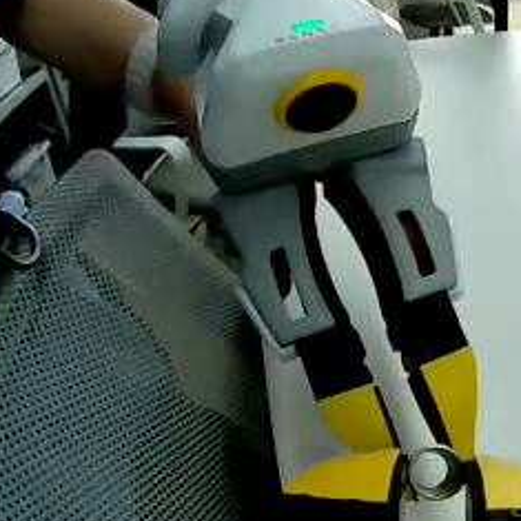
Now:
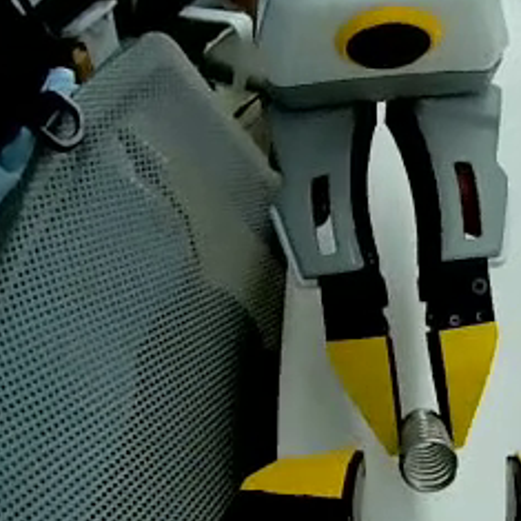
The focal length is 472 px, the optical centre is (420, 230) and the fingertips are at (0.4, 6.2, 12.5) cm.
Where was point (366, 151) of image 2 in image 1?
[314, 223]
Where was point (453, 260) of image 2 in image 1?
[416, 299]
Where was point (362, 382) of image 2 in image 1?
[359, 432]
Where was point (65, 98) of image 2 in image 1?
[18, 219]
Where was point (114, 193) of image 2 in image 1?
[79, 312]
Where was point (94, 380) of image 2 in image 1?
[89, 501]
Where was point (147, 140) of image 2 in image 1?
[105, 262]
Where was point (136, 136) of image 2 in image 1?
[93, 259]
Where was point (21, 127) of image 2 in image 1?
out of view
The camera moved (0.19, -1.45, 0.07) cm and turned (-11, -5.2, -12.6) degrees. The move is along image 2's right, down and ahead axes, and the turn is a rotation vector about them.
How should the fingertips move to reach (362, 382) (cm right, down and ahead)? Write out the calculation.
Match in image 1: (359, 432)
Lens distortion: too large to triangulate
Depth ≈ 15.2 cm
Right of the camera ≈ -2.0 cm
Down from the camera ≈ 5.1 cm
Offset = (right, down, depth) − fingertips = (-2.0, 5.1, 15.2) − (0.4, 6.2, 12.5) = (-2.4, -1.1, 2.7) cm
Would the fingertips close on that exact spot? no
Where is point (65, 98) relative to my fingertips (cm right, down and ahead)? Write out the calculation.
Match in image 1: (18, 219)
Lens distortion: too large to triangulate
Depth ≈ 17.9 cm
Right of the camera ≈ -17.7 cm
Down from the camera ≈ -6.6 cm
Offset = (right, down, depth) − fingertips = (-17.7, -6.6, 17.9) − (0.4, 6.2, 12.5) = (-18.1, -12.8, 5.4) cm
Would the fingertips close on that exact spot? no
